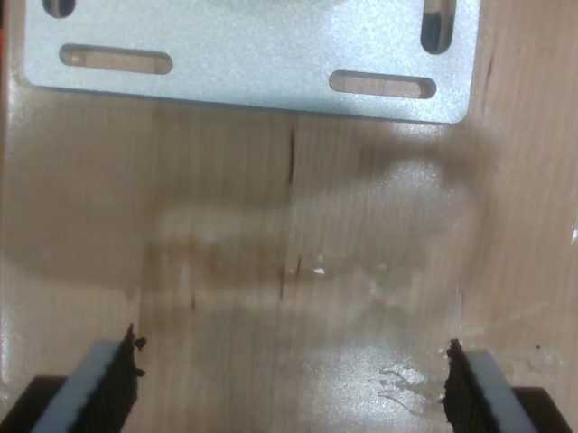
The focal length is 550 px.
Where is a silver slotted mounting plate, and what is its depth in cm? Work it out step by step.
Location: (244, 63)
Opposite edges: (23, 61), (473, 61)
Size in the image = 473 - 23 = 450 px
True size ≈ 12.8 cm
Depth = focal length × true size / size in the image = 550 × 12.8 / 450 = 15.6 cm
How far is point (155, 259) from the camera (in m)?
0.171
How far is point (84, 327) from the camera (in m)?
0.173
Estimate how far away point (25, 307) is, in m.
0.171
